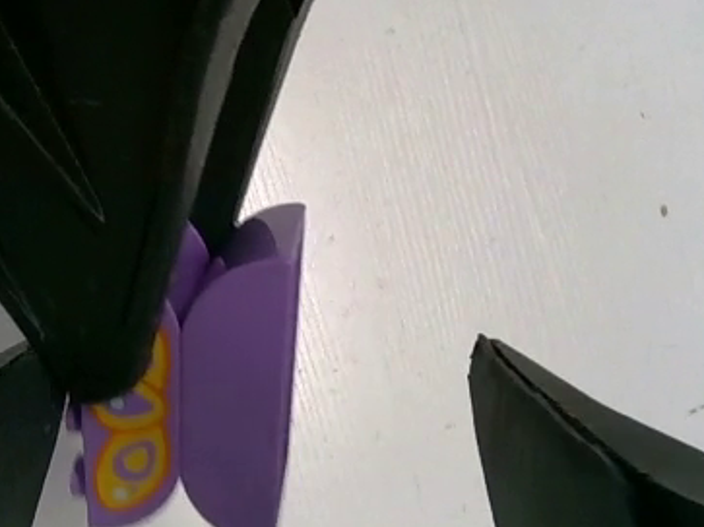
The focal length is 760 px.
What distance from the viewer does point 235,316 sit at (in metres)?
0.130

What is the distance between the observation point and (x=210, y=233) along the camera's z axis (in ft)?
0.506

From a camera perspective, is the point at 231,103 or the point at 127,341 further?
the point at 231,103

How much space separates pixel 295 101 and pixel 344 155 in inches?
1.37

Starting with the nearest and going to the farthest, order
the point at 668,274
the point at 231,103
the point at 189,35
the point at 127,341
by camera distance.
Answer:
1. the point at 189,35
2. the point at 127,341
3. the point at 231,103
4. the point at 668,274

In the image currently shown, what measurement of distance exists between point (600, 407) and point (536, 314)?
299mm

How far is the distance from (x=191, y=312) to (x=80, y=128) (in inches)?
1.55

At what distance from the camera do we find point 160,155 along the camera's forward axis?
10.5cm

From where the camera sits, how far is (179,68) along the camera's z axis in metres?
0.096

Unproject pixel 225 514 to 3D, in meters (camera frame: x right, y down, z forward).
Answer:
(-0.024, 0.049, 0.145)

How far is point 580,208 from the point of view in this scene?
0.420 m

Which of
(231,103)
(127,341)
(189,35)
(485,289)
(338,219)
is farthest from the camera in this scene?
(485,289)

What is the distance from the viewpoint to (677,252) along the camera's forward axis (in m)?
0.443

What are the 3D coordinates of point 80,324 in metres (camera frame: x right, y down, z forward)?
(-0.044, 0.010, 0.121)

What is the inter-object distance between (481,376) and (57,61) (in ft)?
0.305

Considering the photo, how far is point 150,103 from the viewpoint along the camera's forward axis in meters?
0.103

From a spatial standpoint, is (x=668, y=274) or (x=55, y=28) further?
(x=668, y=274)

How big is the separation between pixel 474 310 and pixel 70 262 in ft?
0.963

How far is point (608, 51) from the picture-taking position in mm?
438

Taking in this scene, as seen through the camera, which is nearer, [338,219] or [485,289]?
[338,219]

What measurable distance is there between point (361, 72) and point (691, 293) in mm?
228

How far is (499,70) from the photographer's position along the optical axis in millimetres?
409

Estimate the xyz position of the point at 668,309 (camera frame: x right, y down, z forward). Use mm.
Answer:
(176, 26, 436)
